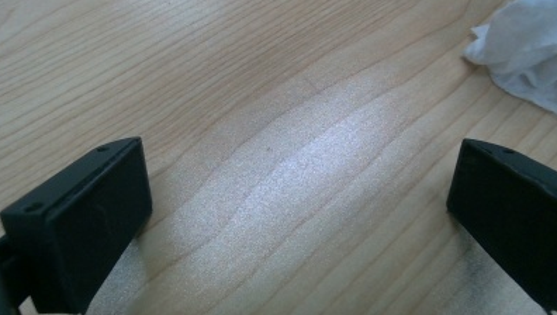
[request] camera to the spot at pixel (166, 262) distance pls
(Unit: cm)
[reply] 8.9 centimetres
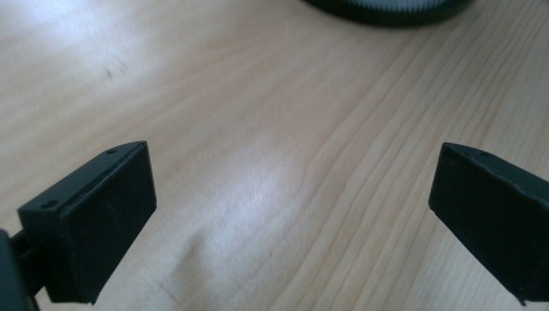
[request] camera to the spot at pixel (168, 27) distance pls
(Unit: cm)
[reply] 20.5 centimetres
